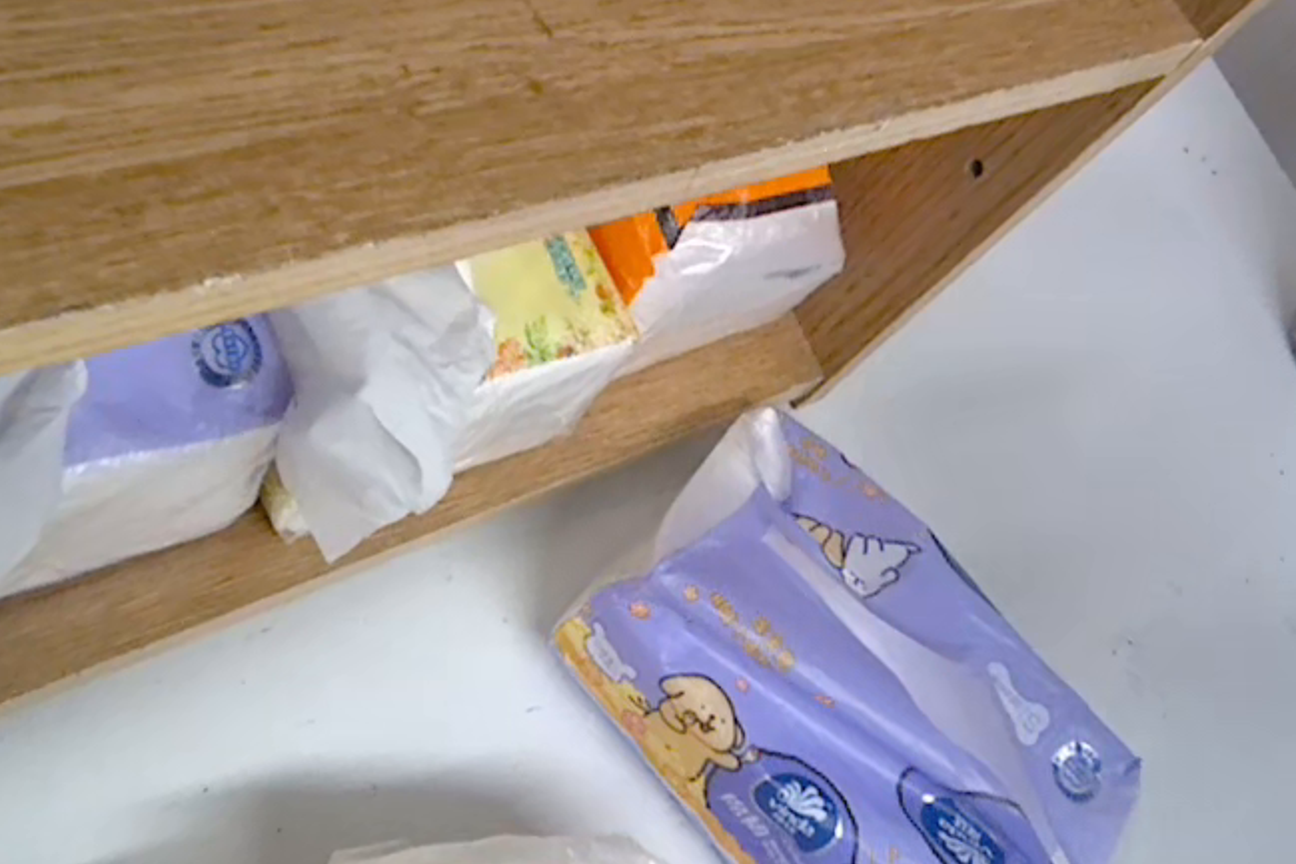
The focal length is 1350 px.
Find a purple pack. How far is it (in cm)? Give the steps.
Location: (807, 671)
Opposite edges: (731, 860), (1001, 616)
Size in pixels = sqrt((1001 - 731)^2 + (860 - 616)^2) = 364 px
Actual size: about 9.5 cm
Depth = focal length * actual size / size in pixels = 1350 * 9.5 / 364 = 35.2 cm
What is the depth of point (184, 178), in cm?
17.7
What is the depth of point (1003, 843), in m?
0.334
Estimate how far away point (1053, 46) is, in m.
0.287
